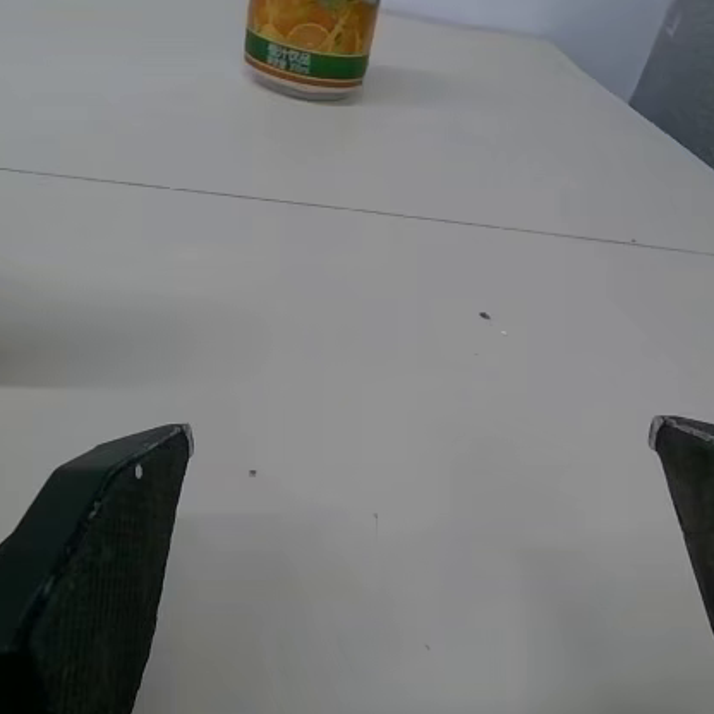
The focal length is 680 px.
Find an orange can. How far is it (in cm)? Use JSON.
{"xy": [313, 31], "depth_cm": 33.7}
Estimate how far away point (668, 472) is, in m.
0.099
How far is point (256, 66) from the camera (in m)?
0.358
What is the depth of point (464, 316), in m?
0.234
